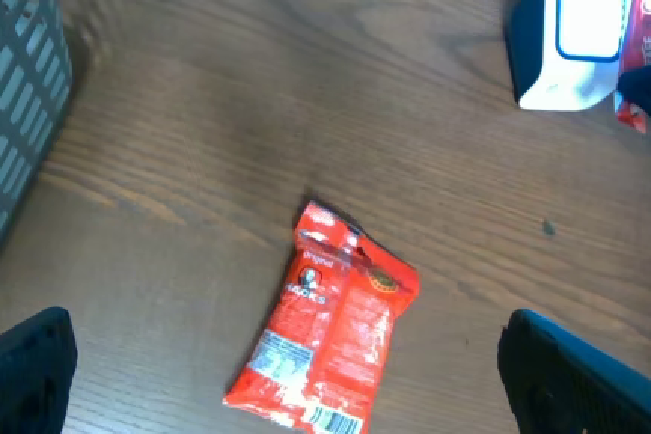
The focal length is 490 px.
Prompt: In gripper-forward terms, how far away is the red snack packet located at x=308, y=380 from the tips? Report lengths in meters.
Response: 0.18 meters from the fingertips.

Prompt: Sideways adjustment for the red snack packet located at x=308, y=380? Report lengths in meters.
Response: Maybe 0.02 meters to the right.

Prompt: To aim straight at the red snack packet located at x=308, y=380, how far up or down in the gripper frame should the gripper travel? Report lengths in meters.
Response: It's 0.23 meters down.

